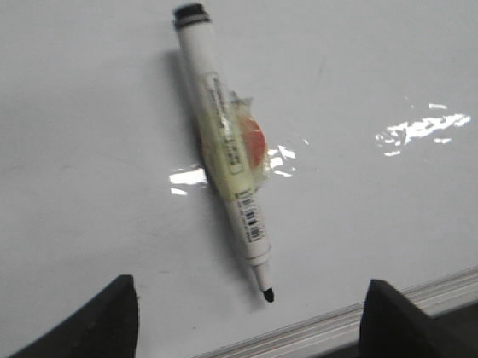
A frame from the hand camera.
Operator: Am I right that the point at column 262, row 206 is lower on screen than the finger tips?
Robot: No.
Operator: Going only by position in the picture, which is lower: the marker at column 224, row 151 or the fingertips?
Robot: The fingertips are lower in the picture.
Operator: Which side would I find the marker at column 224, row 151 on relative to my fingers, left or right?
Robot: Left, that's it.
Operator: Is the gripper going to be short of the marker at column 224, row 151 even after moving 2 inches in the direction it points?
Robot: Yes
